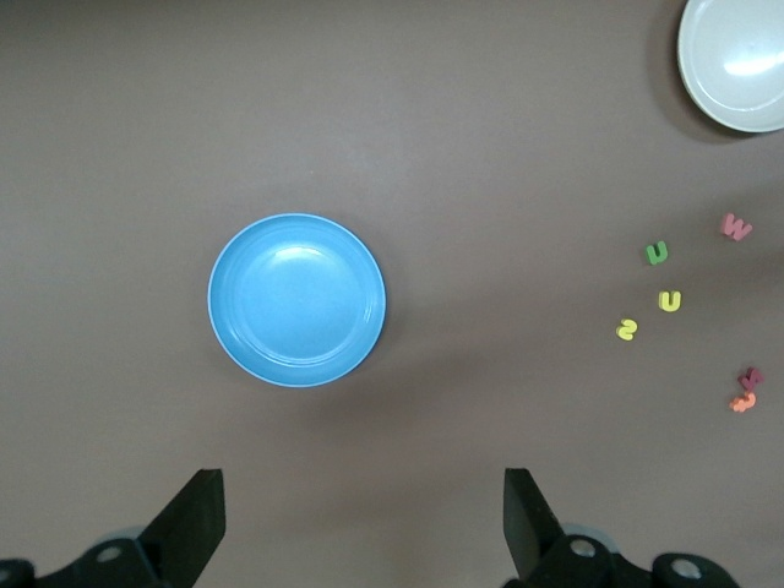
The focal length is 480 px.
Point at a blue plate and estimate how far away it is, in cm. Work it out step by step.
Position in the image: (295, 297)
Opposite edges: (208, 300), (385, 300)
Apparent size = 385 - 208 = 177 px
Physical size ≈ 19.6 cm
Distance = focal length × physical size / apparent size = 480 × 19.6 / 177 = 53.2 cm
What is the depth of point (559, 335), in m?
0.58
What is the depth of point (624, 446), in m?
0.61
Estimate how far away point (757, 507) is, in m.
0.63
